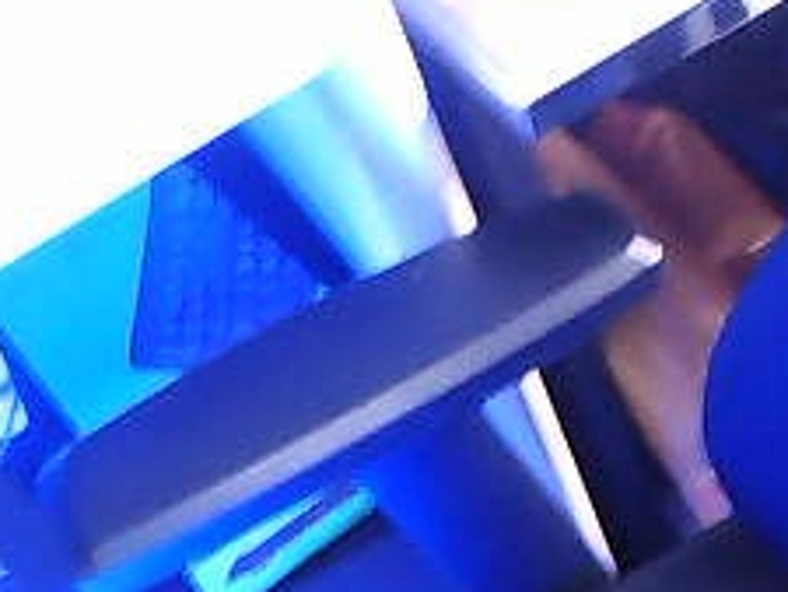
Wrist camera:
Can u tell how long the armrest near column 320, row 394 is Roughly 244 millimeters.
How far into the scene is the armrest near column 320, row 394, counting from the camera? 602 millimeters.
